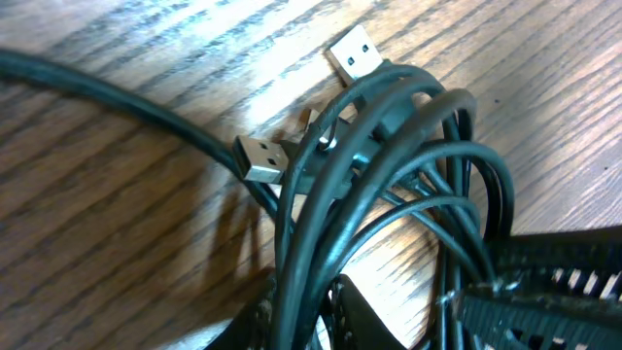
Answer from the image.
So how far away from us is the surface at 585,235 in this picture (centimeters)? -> ~10.1 centimeters
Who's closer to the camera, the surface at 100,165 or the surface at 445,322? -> The surface at 100,165
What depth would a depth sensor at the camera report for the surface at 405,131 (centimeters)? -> ~7.1 centimeters
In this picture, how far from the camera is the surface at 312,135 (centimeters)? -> ~7.9 centimeters
